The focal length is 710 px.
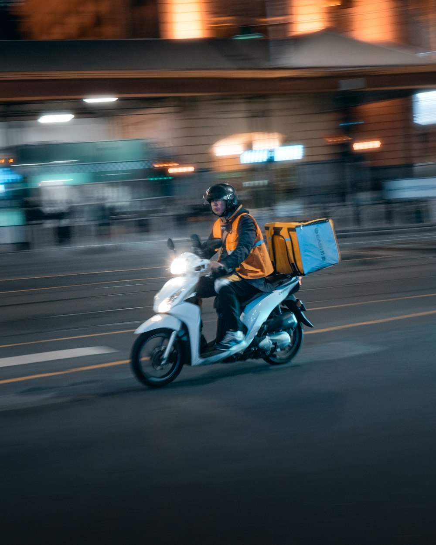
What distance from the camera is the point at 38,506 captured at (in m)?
3.51

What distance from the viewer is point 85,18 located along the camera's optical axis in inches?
936

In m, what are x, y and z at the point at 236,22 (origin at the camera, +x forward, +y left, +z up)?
(25.00, -0.67, 8.79)

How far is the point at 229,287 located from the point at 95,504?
2.57 m

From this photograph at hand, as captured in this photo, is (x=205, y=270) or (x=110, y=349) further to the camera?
(x=110, y=349)

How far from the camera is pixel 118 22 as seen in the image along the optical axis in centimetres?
2408

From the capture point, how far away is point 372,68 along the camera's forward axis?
26109 mm

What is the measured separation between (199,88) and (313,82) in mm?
4569

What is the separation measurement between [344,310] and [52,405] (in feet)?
15.6

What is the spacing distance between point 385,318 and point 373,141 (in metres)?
22.2

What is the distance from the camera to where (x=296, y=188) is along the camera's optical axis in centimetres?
2366

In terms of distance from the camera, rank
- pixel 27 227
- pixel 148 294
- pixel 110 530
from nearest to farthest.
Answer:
pixel 110 530 < pixel 148 294 < pixel 27 227

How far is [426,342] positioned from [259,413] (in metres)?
2.64

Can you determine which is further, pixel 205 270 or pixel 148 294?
pixel 148 294

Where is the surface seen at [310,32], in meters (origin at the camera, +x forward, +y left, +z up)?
(26.48, -3.43, 8.94)

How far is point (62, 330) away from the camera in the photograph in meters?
8.52

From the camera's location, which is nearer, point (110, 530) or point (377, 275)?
point (110, 530)

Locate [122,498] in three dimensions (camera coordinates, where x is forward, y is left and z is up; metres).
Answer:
(3.56, 0.48, -1.13)

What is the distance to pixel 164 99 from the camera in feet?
79.9

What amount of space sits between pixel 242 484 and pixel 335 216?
62.2 ft

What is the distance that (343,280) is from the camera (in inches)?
465

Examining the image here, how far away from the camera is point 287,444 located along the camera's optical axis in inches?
167

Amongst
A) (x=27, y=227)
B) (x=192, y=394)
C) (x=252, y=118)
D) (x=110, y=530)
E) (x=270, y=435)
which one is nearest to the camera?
(x=110, y=530)
